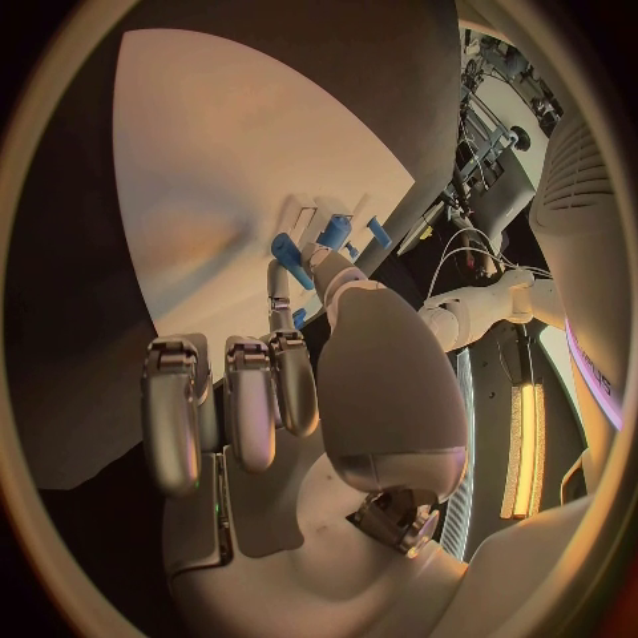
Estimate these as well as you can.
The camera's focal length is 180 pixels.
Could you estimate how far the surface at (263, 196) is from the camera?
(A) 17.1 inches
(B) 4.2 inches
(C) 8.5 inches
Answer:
B
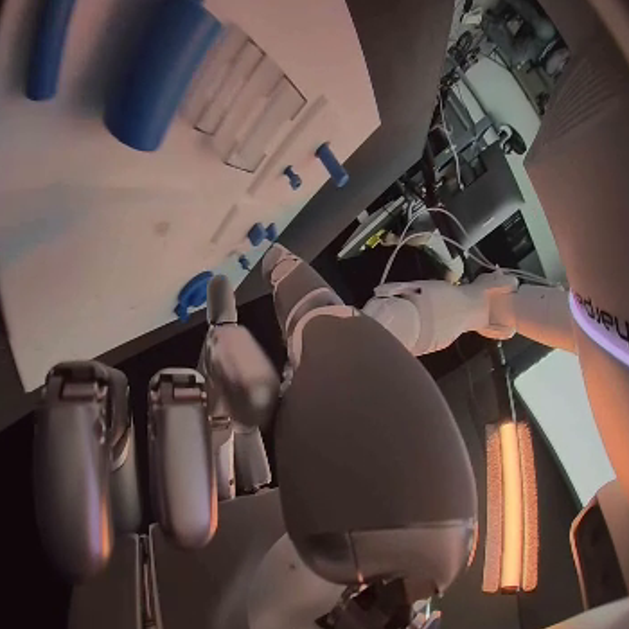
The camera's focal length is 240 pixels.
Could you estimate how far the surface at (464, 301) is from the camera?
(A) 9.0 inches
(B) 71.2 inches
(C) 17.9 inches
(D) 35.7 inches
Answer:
C
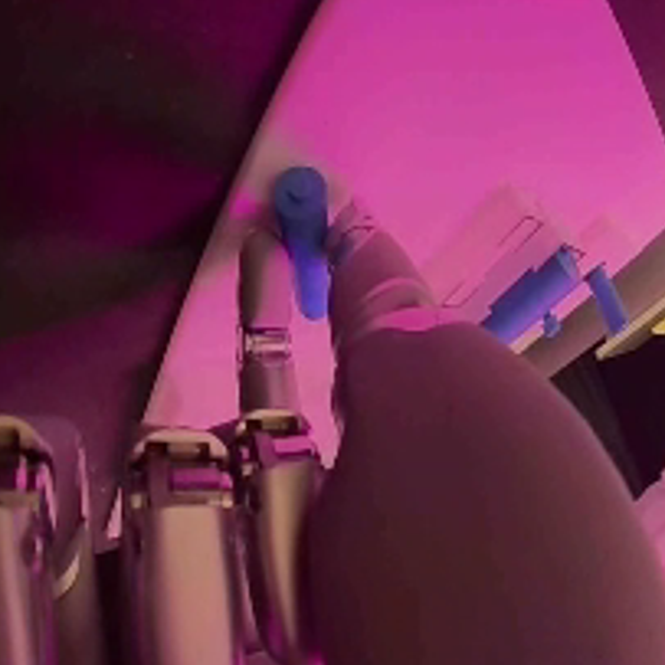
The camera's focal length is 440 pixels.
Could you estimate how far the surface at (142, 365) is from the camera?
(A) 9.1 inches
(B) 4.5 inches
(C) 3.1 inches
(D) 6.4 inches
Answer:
D
